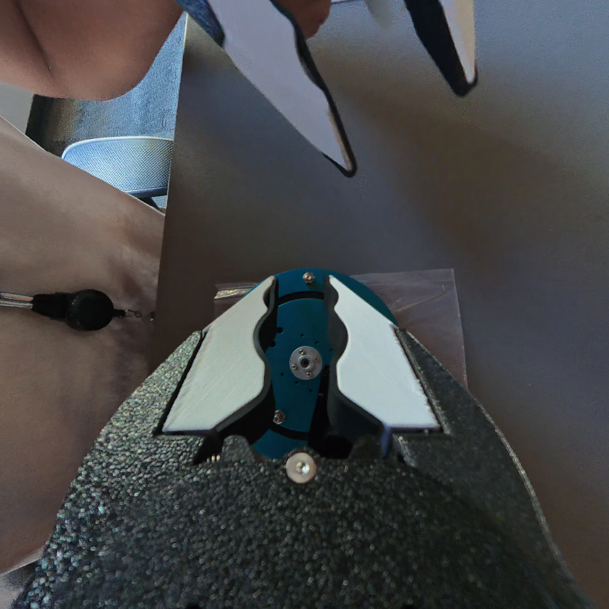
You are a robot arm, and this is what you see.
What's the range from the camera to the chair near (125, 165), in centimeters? roughly 36.9 centimeters
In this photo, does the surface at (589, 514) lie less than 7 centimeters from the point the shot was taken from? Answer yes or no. no
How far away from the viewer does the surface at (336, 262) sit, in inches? roughly 7.6 inches
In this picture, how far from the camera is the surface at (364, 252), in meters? roughly 0.193 meters
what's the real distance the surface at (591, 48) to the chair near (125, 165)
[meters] roughly 0.509 meters
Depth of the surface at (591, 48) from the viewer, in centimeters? roughly 19.6 centimeters
